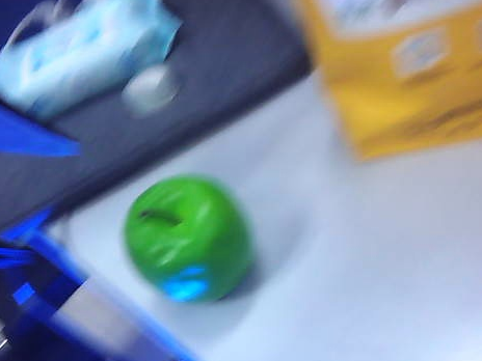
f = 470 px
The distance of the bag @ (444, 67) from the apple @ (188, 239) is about 16.5 centimeters.
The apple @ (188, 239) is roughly 7.3 centimeters across.
